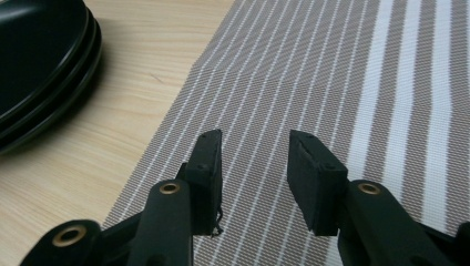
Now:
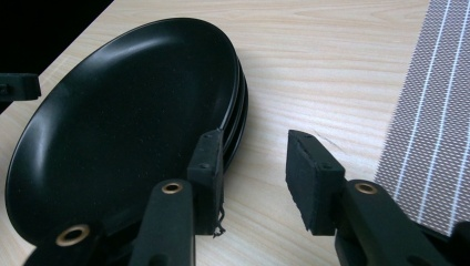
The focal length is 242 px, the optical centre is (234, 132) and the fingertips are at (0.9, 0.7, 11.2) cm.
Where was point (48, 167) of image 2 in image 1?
out of view
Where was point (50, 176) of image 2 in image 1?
out of view
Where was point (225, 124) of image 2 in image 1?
[63, 64]
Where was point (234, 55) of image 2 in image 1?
[88, 14]
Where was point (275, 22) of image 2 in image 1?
[144, 0]
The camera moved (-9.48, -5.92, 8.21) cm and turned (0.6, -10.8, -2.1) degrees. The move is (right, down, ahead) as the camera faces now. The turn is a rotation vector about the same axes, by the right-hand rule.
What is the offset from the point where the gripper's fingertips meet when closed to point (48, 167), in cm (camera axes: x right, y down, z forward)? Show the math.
Same point in image 1: out of view, so can't triangulate
Depth ≈ 22.0 cm
Right of the camera ≈ -17.2 cm
Down from the camera ≈ 3.2 cm
From the fingertips = (right, down, depth) - fingertips = (-17.2, 3.2, 22.0) - (0.9, 0.7, 11.2) = (-18.1, 2.5, 10.8) cm
Would the fingertips close on that exact spot? no
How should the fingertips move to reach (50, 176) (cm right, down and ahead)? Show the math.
Same point in image 1: out of view, so can't triangulate
Depth ≈ 21.6 cm
Right of the camera ≈ -16.6 cm
Down from the camera ≈ 4.0 cm
From the fingertips = (right, down, depth) - fingertips = (-16.6, 4.0, 21.6) - (0.9, 0.7, 11.2) = (-17.5, 3.3, 10.4) cm
Would the fingertips close on that exact spot? no
